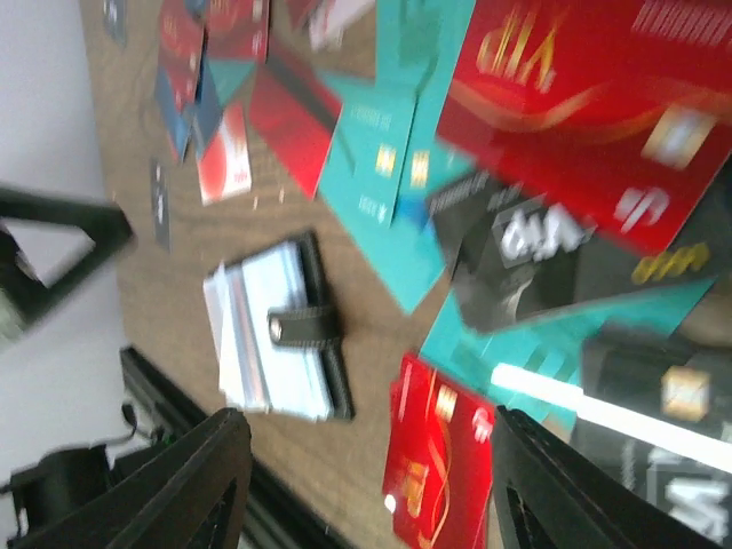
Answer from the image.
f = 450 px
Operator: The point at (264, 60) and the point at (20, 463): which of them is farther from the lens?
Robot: the point at (20, 463)
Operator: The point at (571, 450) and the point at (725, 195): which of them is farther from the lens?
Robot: the point at (725, 195)
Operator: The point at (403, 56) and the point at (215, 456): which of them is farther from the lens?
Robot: the point at (403, 56)
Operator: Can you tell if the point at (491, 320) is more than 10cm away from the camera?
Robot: yes
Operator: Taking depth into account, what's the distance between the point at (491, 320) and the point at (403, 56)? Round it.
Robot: 11cm
